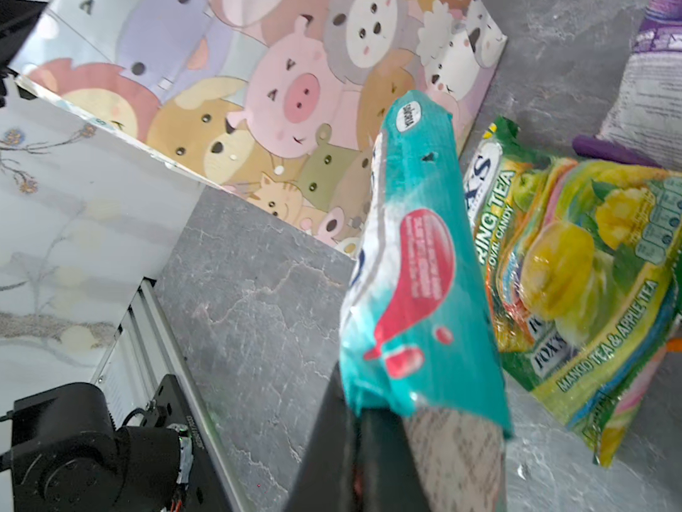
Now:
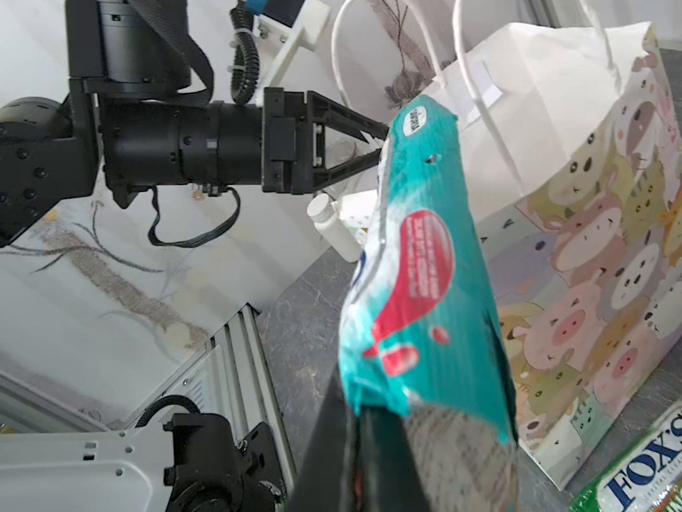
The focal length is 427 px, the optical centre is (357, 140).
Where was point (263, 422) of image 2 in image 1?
[168, 374]
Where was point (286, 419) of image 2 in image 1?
[189, 360]
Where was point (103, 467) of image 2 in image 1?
out of view
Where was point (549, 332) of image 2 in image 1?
[275, 108]
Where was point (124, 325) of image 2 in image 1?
[5, 354]
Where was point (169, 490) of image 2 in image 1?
[7, 474]
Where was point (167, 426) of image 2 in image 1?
[6, 415]
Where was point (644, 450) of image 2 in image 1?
hidden
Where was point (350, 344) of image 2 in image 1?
on the gripper
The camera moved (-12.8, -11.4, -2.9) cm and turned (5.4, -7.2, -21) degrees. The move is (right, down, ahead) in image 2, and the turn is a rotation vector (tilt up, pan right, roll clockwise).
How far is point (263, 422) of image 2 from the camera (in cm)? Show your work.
Match in image 1: (168, 374)
Lens distortion: small, but non-square pixels can throw off triangulation
Depth ≈ 53.4 cm
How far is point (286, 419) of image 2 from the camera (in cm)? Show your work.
Match in image 1: (189, 360)
Lens distortion: small, but non-square pixels can throw off triangulation
Depth ≈ 53.4 cm
